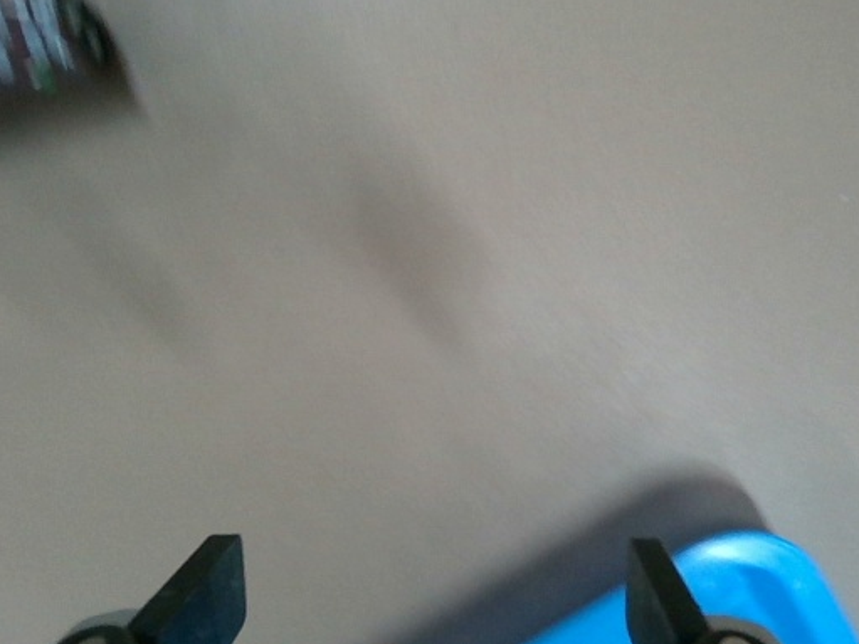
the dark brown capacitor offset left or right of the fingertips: 4.7 in left.
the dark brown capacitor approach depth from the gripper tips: 1.1 in.
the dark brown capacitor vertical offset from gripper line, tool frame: 5.5 in up.
